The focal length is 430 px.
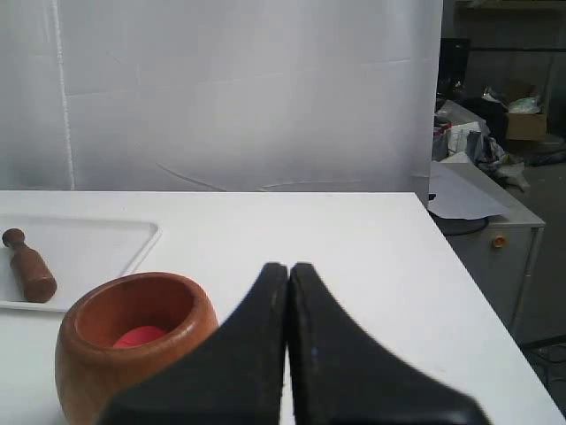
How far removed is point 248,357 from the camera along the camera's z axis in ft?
0.230

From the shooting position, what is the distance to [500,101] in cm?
268.2

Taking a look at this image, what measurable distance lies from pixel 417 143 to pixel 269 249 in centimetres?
35.8

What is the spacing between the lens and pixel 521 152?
8.285ft

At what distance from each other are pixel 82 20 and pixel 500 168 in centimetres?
207.2

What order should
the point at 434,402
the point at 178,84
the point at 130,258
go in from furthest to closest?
the point at 178,84
the point at 130,258
the point at 434,402

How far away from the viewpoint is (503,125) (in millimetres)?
2453

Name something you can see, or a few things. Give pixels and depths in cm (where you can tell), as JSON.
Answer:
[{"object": "mortar", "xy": [133, 340]}, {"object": "tray", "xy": [98, 252], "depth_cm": 55.8}, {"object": "pestle", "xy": [28, 264], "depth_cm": 48.9}]

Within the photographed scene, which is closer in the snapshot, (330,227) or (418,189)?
(330,227)

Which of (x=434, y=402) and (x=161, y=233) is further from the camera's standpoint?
(x=161, y=233)

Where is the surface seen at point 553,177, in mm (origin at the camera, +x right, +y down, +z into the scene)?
(1507, -96, 2447)

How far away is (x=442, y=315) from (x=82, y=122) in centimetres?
67.3

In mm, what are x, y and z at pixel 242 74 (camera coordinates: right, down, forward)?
(-68, -208, 756)

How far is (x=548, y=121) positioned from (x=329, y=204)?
2710mm

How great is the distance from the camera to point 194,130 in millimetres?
798

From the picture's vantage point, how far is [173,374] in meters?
0.065

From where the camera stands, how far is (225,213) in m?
0.664

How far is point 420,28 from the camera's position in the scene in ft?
2.276
